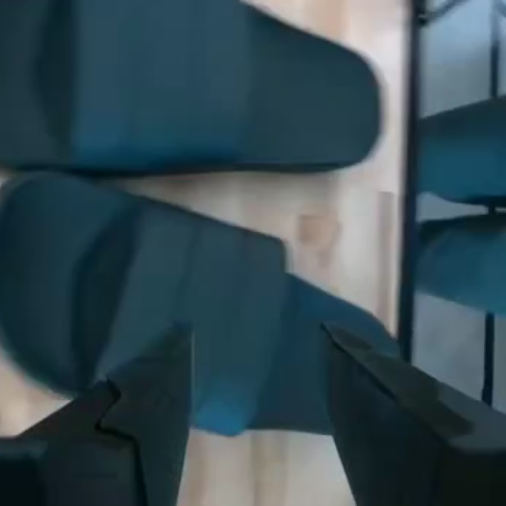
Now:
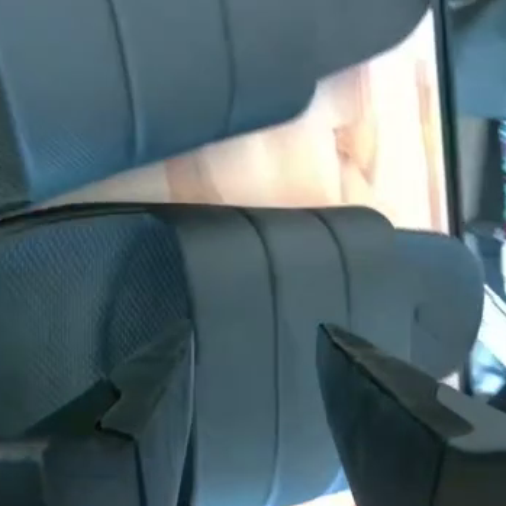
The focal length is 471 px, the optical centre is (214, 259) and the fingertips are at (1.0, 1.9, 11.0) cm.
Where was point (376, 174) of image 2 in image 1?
[331, 260]
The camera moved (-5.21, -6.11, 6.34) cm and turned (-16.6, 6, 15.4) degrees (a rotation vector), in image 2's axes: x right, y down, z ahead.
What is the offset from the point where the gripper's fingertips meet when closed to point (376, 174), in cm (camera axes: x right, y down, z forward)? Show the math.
Match in image 1: (331, 260)
Lens distortion: small
With the camera's turn undone = (331, 260) rotated by (16.6, -6, -15.4) degrees = (262, 96)
Disparity in x = 262 - 376 = -114 px
Pixels from centre = 262 - 214 = 48 px
Depth = (focal length * move right - pixels from centre * move ahead) / disparity = (471 * (-5.21) - 48 * 6.34) / (-114) = (-2453.91 - 304.32) / (-114) = -2758.23 / (-114) = 24.2 cm
Right of the camera = (x - centre x) * depth / focal length = (376 - 214) * 24.2 / 471 = 8.3 cm
Down from the camera = (y - centre y) * depth / focal length = (174 - 259) * 24.2 / 471 = -4.4 cm
Offset = (right, down, depth) - fingertips = (8.3, -4.4, 24.2) - (1.0, 1.9, 11.0) = (7.3, -6.3, 13.2) cm
Between the fingers? no
